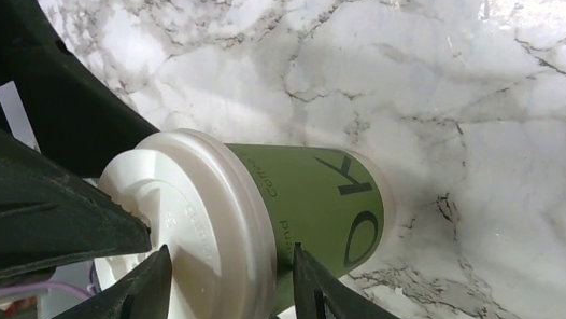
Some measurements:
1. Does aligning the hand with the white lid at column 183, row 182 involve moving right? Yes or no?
no
